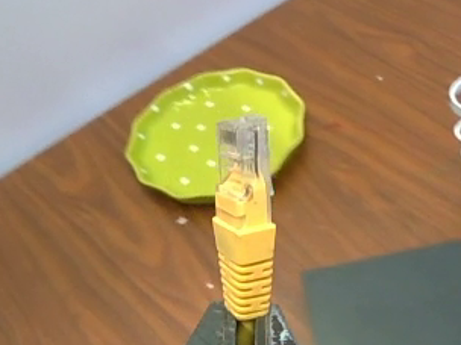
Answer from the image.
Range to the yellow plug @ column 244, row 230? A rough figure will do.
Roughly 12 cm.
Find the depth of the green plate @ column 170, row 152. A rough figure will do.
Looks like 65 cm.
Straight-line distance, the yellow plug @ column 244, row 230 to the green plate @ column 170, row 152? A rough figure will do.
The distance is about 54 cm.
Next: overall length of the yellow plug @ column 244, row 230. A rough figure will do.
It's 4 cm long.
